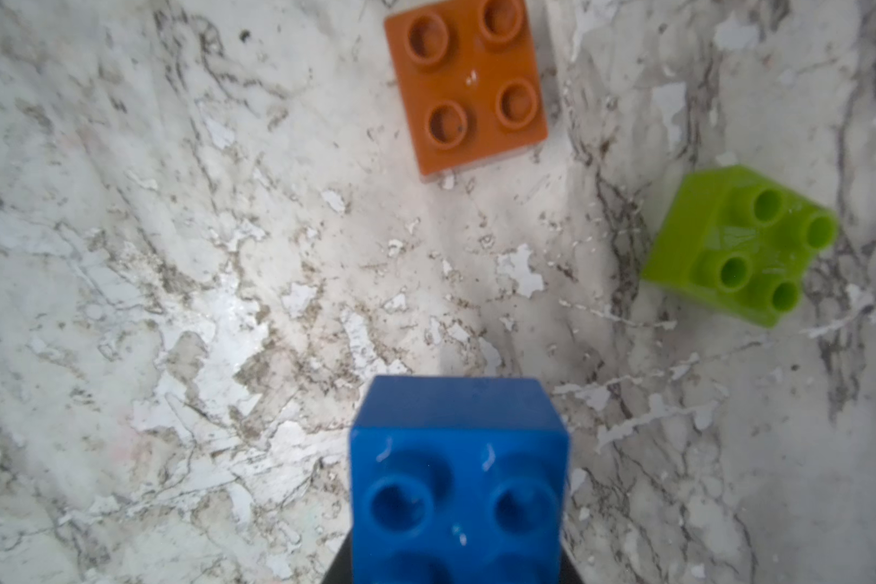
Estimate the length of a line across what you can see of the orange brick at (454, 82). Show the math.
Actual span: about 3.1 cm
Endpoints: (400, 96), (536, 63)
Span in the image = sqrt((536 - 400)^2 + (96 - 63)^2) = 140 px
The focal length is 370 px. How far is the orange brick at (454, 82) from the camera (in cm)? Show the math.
Depth = focal length * actual span / span in the image = 370 * 3.1 / 140 = 8.2 cm
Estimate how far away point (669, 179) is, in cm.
11.0
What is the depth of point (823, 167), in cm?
11.2
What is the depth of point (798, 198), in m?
0.09
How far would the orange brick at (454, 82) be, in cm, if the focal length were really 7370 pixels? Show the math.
Depth = focal length * actual span / span in the image = 7370 * 3.1 / 140 = 163.2 cm
